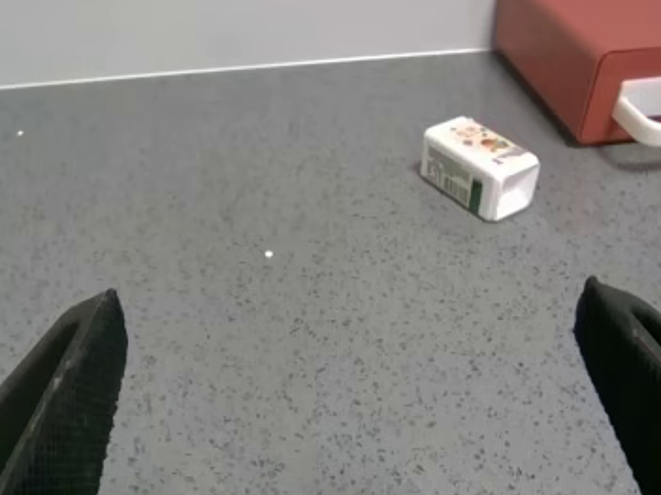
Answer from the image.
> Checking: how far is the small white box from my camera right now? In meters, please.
0.407
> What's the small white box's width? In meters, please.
0.055
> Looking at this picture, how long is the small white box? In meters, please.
0.088
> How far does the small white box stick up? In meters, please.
0.041
